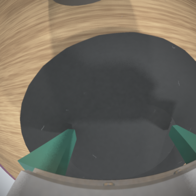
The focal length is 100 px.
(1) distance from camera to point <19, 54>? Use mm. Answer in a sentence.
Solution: From where the picture was taken, point <19, 54> is about 69 mm away.
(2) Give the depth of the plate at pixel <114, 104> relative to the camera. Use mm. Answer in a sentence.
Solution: From the lens, the plate at pixel <114, 104> is about 77 mm away.
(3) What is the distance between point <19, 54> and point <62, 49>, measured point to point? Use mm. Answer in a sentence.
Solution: The estimated distance from point <62, 49> to point <19, 54> is 47 mm.
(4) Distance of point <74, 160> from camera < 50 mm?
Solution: Nope.
